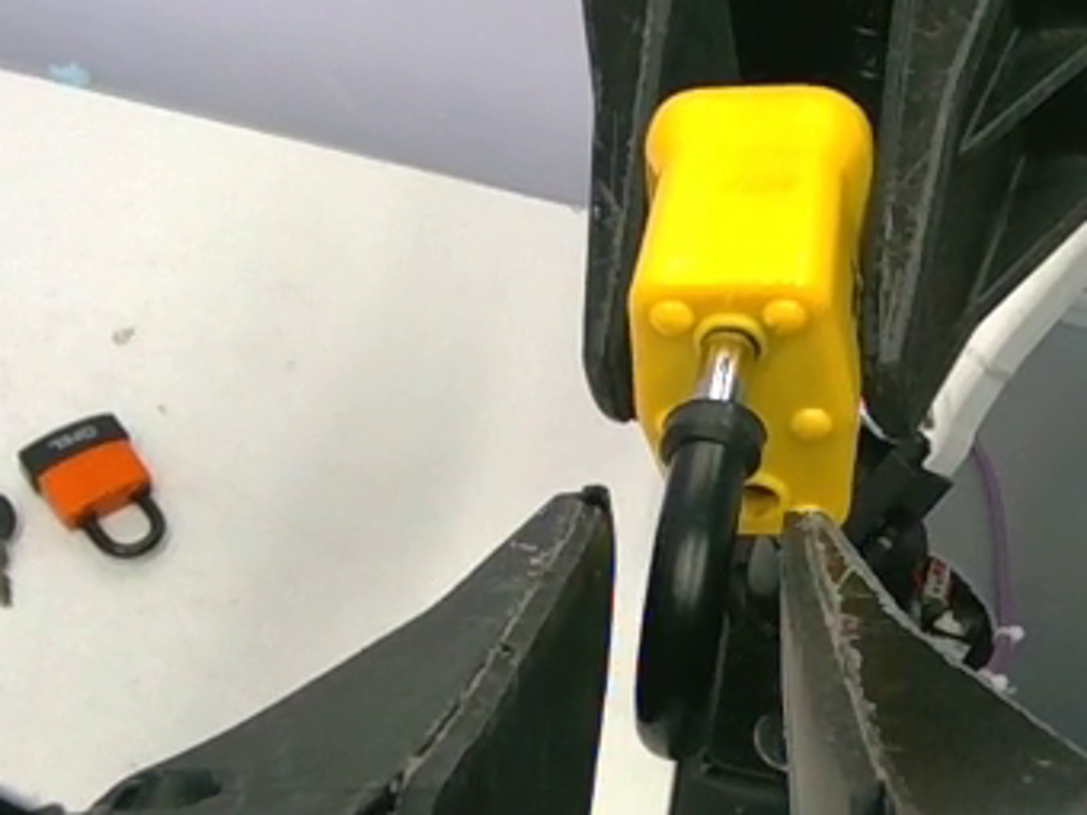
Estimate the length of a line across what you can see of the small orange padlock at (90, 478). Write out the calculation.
Actual span ≈ 6.8 cm
Opposite edges: (62, 429), (135, 557)
Span in pixels = √((135 − 62)² + (557 − 429)²) = 147 px
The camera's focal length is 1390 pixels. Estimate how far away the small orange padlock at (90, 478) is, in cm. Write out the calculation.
Distance from the camera = focal length × actual span / span in pixels = 1390 × 6.8 / 147 = 64.3 cm
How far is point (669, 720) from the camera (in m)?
0.13
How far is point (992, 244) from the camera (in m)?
0.20
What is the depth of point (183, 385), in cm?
69.8
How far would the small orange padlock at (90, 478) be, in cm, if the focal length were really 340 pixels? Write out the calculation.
Distance from the camera = focal length × actual span / span in pixels = 340 × 6.8 / 147 = 15.7 cm
